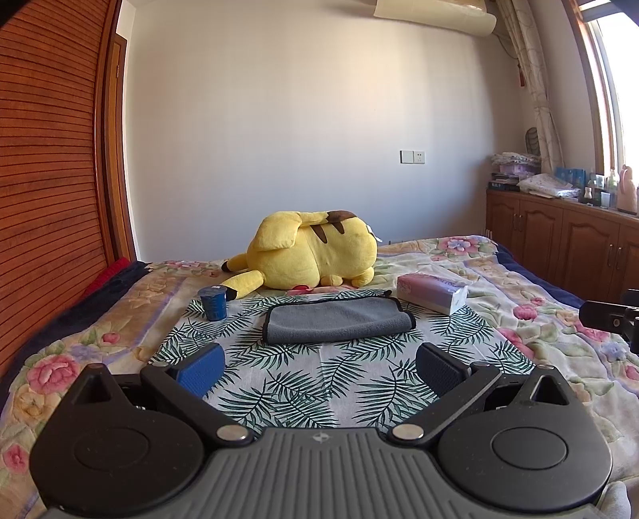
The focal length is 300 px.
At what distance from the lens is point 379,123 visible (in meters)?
1.683

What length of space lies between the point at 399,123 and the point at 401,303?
1474 millimetres

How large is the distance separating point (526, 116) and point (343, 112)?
56.28 inches

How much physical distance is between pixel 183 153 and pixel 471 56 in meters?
2.148

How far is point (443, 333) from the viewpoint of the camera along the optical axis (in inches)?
21.53

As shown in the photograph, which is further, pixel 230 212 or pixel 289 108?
pixel 230 212

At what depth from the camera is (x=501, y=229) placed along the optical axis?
1736mm

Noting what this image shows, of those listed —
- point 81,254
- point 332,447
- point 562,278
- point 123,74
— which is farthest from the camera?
point 123,74

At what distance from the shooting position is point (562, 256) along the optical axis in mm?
1175

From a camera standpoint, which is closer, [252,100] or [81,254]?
[81,254]

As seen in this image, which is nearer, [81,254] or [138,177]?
[81,254]

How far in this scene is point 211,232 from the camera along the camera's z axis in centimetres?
184.1

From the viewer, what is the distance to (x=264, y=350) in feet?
1.696

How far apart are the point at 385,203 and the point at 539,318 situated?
4.597 feet

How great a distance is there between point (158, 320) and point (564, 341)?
0.949 meters

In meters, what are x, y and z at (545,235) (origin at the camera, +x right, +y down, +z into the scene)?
(1.233, -0.232, 1.295)

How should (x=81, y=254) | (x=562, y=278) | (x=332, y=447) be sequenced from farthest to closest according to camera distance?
1. (x=562, y=278)
2. (x=81, y=254)
3. (x=332, y=447)

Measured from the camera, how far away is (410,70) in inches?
61.46

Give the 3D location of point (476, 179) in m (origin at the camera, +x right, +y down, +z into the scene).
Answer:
(1.084, -0.688, 1.813)

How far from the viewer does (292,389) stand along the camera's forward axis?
419 mm

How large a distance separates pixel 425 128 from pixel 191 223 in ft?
5.450

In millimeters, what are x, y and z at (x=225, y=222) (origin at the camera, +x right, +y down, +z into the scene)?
(-627, -355, 1827)

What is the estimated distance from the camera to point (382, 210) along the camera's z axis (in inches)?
73.43
